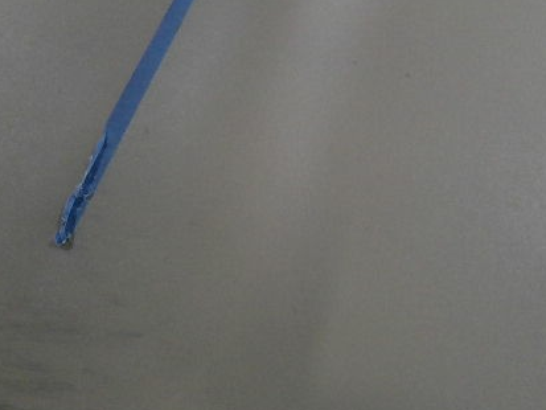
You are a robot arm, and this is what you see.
Ranking the spot at (x=65, y=329) and the spot at (x=512, y=197) by depth, the farther comes out as the spot at (x=512, y=197).
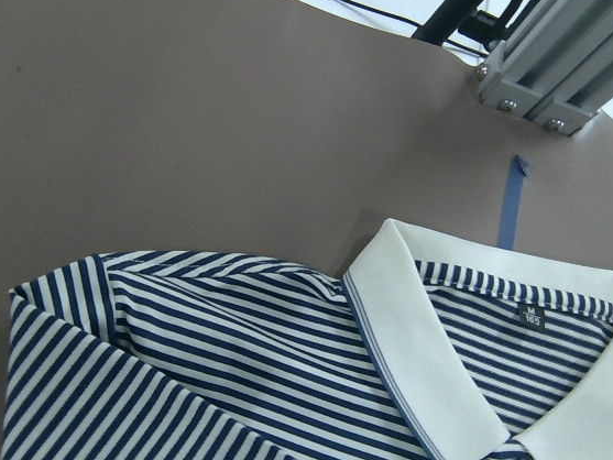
Ranking the spot at (x=313, y=8) and the spot at (x=175, y=400) by depth, the farther comes out as the spot at (x=313, y=8).
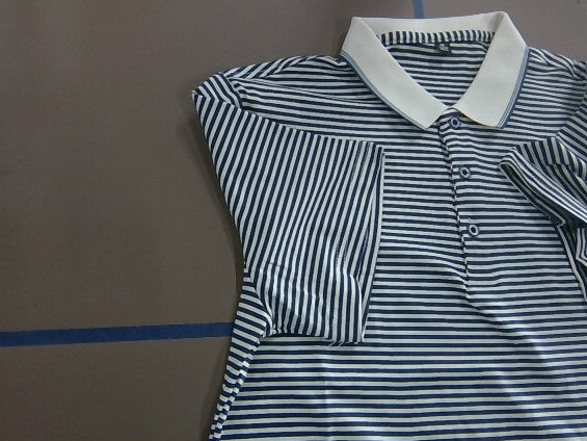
Ranking the spot at (x=514, y=264) and the spot at (x=470, y=21) by depth, the farther comes out as the spot at (x=470, y=21).
